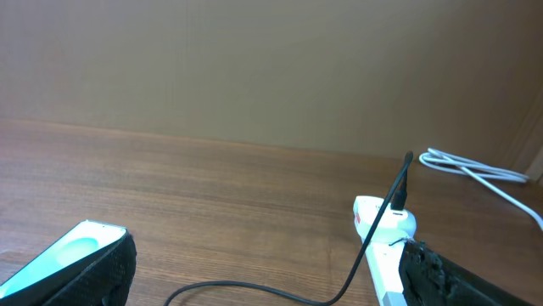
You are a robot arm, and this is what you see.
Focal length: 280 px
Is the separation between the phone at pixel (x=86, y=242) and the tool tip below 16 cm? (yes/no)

no

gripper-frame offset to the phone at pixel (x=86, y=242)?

left 21.8 cm / down 16.1 cm / forward 17.7 cm

